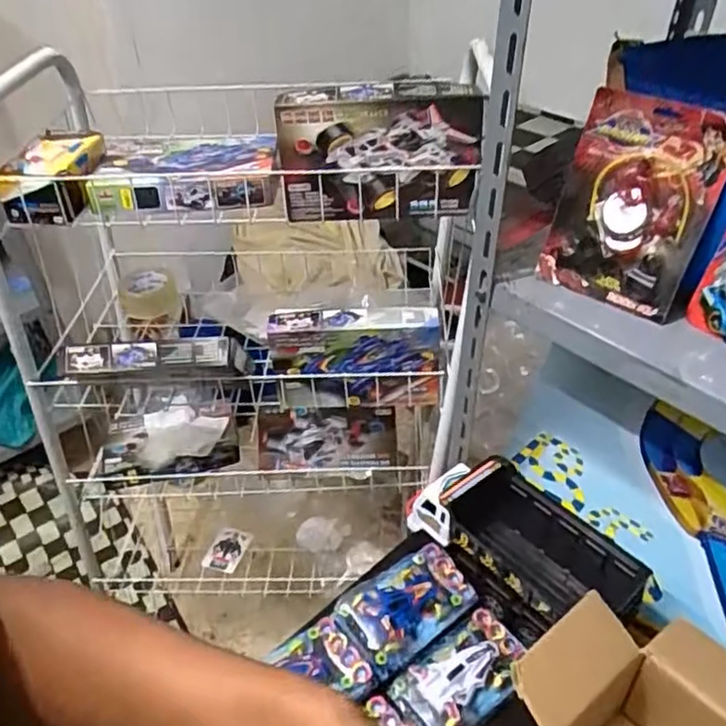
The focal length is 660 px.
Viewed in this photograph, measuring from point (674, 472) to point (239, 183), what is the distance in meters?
0.69

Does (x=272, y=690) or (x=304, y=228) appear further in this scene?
(x=304, y=228)

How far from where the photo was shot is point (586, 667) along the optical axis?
67.6 centimetres

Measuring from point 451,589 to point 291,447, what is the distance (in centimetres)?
38.3

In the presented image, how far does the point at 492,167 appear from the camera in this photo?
70.5cm

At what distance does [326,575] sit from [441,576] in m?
0.44

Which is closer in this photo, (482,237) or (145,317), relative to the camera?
(482,237)

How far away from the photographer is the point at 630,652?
27.39 inches

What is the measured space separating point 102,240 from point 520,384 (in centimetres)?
91.7

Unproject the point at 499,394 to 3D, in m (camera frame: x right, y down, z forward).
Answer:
(0.315, 0.074, 1.532)

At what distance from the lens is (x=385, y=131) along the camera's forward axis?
0.76 metres

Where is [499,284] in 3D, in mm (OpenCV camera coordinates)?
(160, -92, 779)

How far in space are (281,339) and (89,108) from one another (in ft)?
1.94

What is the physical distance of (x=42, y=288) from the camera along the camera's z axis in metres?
1.72

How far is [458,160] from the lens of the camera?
76.0 cm

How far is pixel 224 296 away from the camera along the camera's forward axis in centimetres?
122.8

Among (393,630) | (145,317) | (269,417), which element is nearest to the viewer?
(393,630)

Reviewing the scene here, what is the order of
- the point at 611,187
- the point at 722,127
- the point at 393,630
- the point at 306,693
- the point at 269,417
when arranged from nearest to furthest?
the point at 306,693
the point at 722,127
the point at 611,187
the point at 393,630
the point at 269,417

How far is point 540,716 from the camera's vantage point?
2.125 ft

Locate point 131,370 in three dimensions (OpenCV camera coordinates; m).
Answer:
(-0.318, 0.011, 0.910)

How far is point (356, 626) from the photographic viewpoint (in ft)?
2.68

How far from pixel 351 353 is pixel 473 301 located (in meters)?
0.20

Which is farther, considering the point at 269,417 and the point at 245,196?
the point at 269,417
